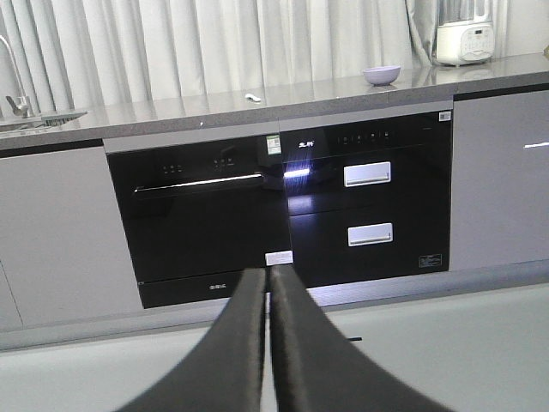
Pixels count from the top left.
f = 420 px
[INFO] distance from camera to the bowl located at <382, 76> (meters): 1.492
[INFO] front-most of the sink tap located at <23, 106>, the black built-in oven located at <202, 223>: black built-in oven
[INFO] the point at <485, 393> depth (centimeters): 120.3
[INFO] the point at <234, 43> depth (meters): 1.921
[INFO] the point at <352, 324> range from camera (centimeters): 157.5
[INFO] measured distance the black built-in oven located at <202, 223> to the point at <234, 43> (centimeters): 87.8
